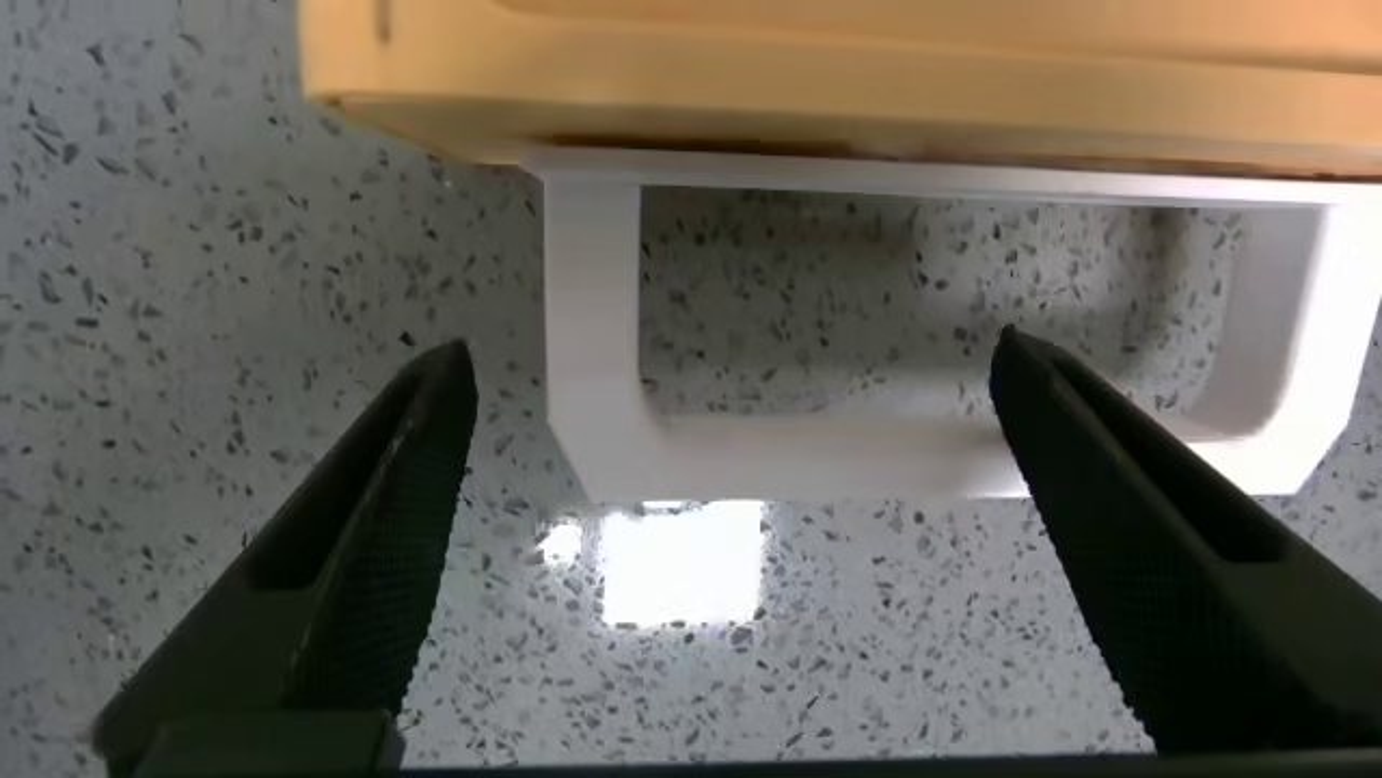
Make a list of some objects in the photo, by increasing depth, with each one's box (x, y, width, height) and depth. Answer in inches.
1. orange plastic container: [300, 0, 1082, 177], 3.0 in
2. white plastic frame: [525, 149, 857, 350], 4.8 in

